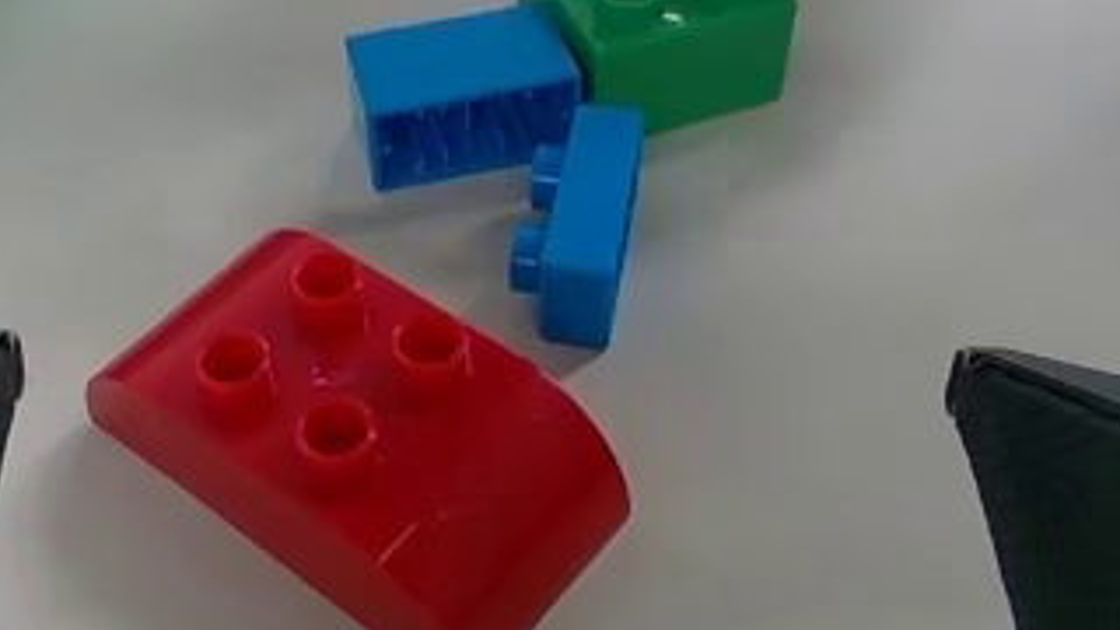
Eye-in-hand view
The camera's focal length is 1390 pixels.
The length of the red block at (358, 428) is about 5.6cm.
To fit around the red block at (358, 428), the fingers should spread 3.4cm.
Between the green block at (677, 15) and the red block at (358, 428), the one that lies farther from the camera is the green block.
Looking through the camera, the small blue block at (568, 260) is about 17.5cm away.
